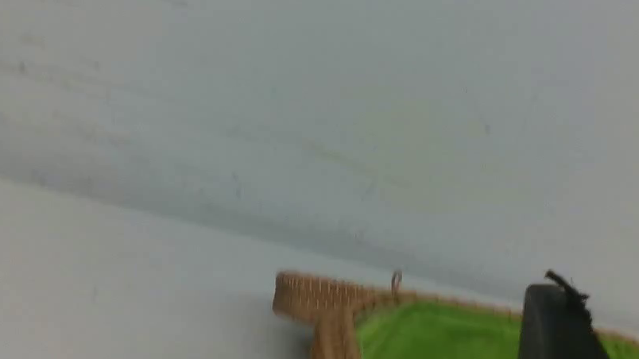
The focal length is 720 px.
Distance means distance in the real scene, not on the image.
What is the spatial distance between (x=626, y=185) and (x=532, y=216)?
83mm

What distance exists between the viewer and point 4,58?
0.62 metres

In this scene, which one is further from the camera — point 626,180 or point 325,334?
point 626,180

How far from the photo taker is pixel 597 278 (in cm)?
63.7

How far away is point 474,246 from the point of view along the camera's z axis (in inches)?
25.13

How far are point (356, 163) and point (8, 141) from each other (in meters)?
0.31

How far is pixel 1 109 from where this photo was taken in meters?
0.64

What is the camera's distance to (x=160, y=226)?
640 mm

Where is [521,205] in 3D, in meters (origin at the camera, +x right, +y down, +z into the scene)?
(0.176, 0.023, 0.620)

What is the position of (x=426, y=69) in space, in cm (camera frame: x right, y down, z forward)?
(8.8, -9.1, 58.6)

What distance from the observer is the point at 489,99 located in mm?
589

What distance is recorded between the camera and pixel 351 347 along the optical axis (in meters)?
0.37

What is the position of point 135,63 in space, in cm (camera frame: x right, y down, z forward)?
(-15.5, -9.8, 61.1)

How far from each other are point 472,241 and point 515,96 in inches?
5.40

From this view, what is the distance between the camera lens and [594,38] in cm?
56.2

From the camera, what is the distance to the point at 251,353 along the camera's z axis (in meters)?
0.49

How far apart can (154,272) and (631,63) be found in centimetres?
41.2

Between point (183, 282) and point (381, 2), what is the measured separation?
0.881 feet

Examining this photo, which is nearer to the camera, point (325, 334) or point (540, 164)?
point (325, 334)

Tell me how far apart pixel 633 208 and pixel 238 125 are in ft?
1.14

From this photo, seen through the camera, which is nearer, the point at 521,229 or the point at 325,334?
the point at 325,334
